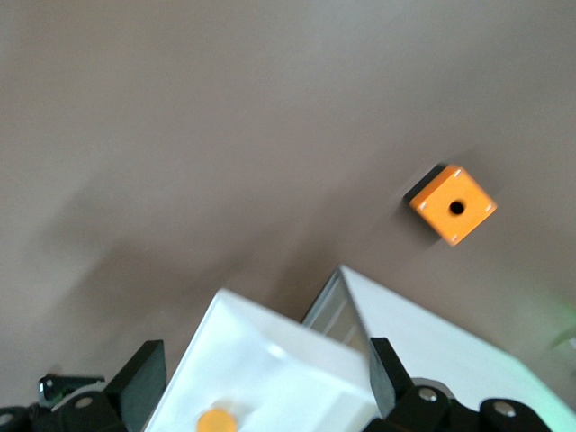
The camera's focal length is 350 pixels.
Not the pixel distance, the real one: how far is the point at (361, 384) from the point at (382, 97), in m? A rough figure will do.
0.36 meters.
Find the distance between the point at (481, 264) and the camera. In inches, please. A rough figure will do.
21 inches.
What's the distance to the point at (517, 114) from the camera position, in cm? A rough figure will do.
48 centimeters.
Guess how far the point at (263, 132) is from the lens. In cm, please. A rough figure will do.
49 centimeters.
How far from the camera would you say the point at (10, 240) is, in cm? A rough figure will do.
53 centimeters.
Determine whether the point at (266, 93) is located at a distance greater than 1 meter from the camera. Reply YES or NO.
NO.
